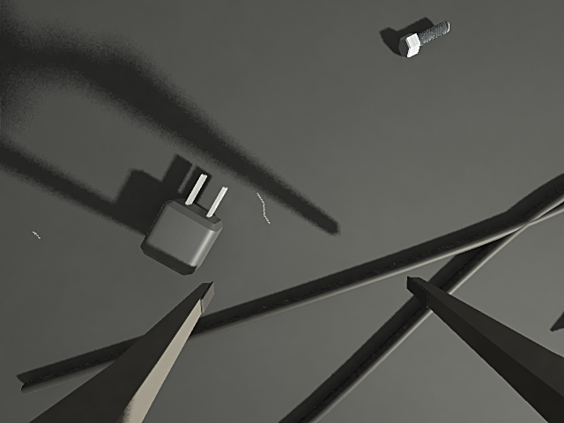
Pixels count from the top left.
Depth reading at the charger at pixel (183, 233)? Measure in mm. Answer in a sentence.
The distance between the lens and the charger at pixel (183, 233) is 130 millimeters.
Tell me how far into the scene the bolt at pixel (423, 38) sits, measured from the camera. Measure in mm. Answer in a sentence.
From the lens, the bolt at pixel (423, 38) is about 137 millimeters away.
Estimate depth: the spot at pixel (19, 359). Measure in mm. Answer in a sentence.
The camera sees the spot at pixel (19, 359) at a depth of 159 millimeters.
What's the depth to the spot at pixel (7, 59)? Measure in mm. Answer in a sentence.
The distance between the lens and the spot at pixel (7, 59) is 141 millimeters.
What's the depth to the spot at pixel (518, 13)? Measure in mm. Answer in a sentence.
The spot at pixel (518, 13) is at a depth of 143 millimeters.
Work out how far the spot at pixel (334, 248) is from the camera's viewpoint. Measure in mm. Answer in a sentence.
Seen from the camera, the spot at pixel (334, 248) lies at a depth of 155 millimeters.
